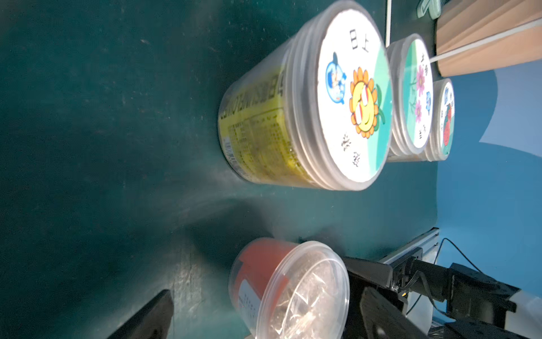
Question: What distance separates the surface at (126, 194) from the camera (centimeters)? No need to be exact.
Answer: 10

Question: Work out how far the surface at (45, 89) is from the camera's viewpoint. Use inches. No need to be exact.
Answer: 3

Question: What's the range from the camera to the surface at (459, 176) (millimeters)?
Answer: 540

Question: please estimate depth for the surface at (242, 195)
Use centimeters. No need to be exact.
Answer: 15

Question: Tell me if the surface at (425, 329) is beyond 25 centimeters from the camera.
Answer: Yes

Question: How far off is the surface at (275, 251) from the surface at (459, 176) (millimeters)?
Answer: 682

